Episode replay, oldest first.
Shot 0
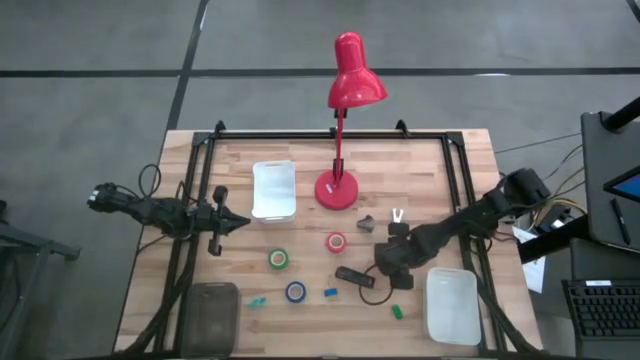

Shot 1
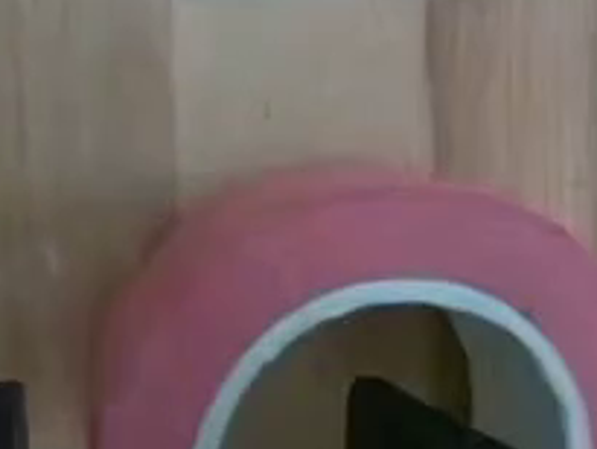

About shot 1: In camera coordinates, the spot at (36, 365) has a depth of 11.5 centimetres.
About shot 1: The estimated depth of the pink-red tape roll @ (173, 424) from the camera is 10.0 centimetres.
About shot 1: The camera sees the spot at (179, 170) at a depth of 11.6 centimetres.
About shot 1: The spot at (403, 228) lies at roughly 10.6 centimetres from the camera.
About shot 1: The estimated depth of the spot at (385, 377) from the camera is 12.7 centimetres.
